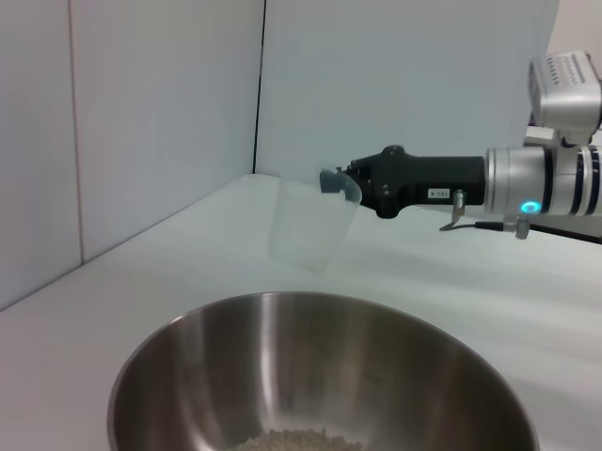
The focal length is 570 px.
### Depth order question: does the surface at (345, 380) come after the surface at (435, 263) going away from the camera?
No.

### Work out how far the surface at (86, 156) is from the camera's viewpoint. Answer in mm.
Approx. 568 mm.

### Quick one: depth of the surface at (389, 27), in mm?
Approx. 805 mm.

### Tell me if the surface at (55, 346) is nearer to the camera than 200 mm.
No.

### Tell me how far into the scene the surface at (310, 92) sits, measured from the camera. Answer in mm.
Approx. 875 mm.

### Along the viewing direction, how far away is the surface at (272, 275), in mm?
Approx. 618 mm.

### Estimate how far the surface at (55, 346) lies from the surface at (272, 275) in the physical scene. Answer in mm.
Approx. 229 mm.

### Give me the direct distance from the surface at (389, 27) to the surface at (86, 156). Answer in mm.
Approx. 463 mm.

